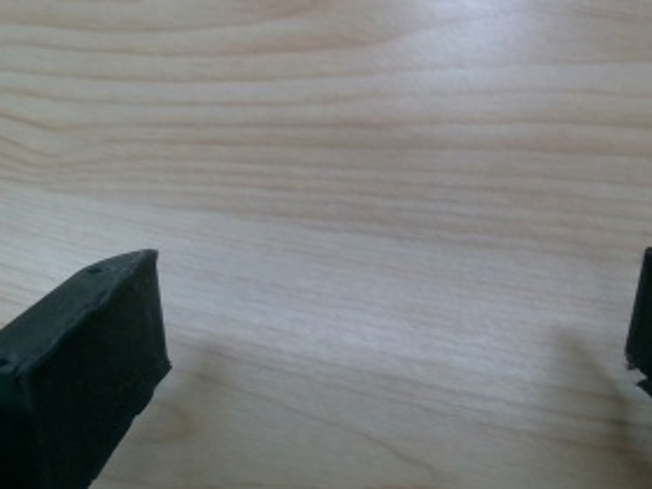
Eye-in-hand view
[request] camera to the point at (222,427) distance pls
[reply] about 10.3 cm
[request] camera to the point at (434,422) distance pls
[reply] about 10.1 cm
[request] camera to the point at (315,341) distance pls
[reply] about 11.0 cm
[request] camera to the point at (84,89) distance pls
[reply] about 14.5 cm
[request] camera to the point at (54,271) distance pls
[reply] about 12.0 cm
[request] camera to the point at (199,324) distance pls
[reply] about 11.3 cm
